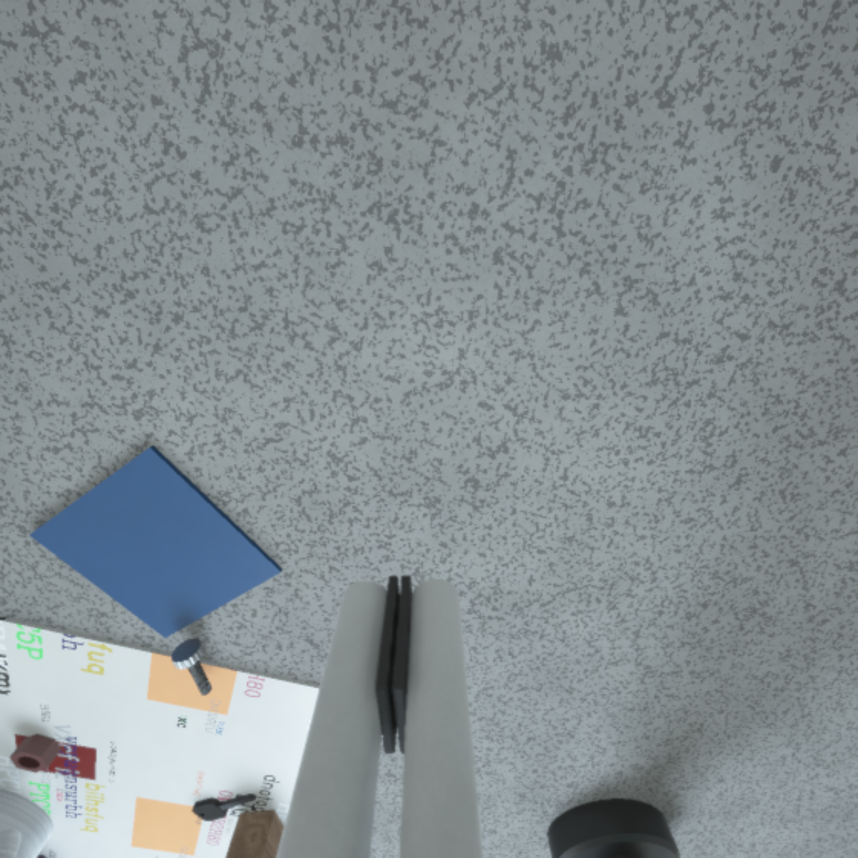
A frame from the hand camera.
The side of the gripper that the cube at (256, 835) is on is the left.
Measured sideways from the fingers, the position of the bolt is 117 millimeters to the left.
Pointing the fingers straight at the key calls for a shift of 140 millimeters to the left and 274 millimeters down.
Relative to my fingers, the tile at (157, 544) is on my left.
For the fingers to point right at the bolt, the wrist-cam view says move down.
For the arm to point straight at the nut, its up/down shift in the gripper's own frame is 196 millimeters down.
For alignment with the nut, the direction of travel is left.
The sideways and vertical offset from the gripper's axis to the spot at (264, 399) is 61 millimeters to the left and 27 millimeters up.
